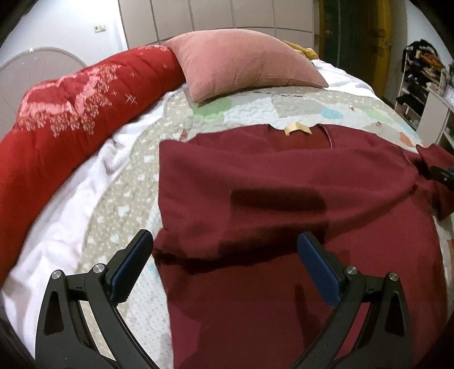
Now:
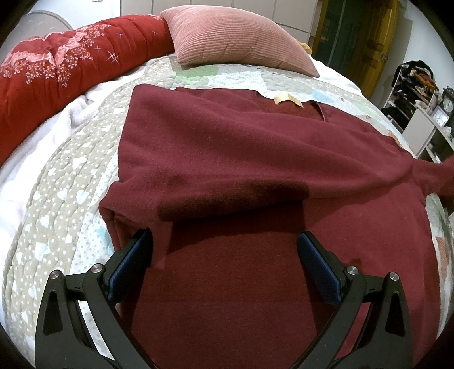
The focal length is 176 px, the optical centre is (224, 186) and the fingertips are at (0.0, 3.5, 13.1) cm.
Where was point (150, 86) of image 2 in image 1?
[173, 142]
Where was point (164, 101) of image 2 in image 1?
[188, 159]
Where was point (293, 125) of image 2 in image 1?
[300, 165]
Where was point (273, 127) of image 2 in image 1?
[282, 173]
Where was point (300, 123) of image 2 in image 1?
[306, 161]
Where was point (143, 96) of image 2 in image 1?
[169, 155]
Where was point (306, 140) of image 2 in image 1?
[311, 180]
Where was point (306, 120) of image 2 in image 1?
[312, 154]
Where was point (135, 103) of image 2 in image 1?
[164, 162]
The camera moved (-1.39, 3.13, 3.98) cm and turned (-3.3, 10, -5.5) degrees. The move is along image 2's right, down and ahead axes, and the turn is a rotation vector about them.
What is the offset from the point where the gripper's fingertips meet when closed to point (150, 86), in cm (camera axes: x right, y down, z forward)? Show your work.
Same point in image 1: (173, 142)
Lens distortion: too large to triangulate
Estimated depth ≈ 15.2 cm
Right of the camera ≈ -7.9 cm
Down from the camera ≈ -10.6 cm
From the fingertips = (right, down, depth) - fingertips = (-7.9, -10.6, 15.2) - (0.0, 3.5, 13.1) = (-7.9, -14.1, 2.1) cm
Would the fingertips close on that exact spot? no
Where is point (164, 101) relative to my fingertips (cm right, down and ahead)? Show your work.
Same point in image 1: (188, 159)
Lens distortion: too large to triangulate
Estimated depth ≈ 13.6 cm
Right of the camera ≈ -5.3 cm
Down from the camera ≈ -7.5 cm
From the fingertips = (right, down, depth) - fingertips = (-5.3, -7.5, 13.6) - (0.0, 3.5, 13.1) = (-5.3, -11.0, 0.5) cm
Would the fingertips close on that exact spot? no
